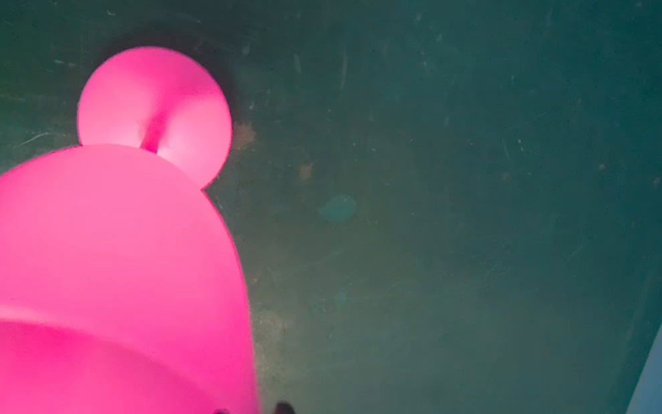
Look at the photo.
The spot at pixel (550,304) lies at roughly 32.2 centimeters from the camera.
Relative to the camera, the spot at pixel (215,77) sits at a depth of 21.5 centimeters.
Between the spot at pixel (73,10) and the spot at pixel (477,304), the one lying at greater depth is the spot at pixel (477,304).
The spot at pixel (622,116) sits 28.9 centimeters from the camera.
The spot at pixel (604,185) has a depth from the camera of 30.2 centimeters.
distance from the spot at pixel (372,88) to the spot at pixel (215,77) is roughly 8.2 centimeters
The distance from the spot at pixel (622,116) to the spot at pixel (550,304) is 11.3 centimeters.
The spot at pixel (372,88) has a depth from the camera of 24.0 centimeters.
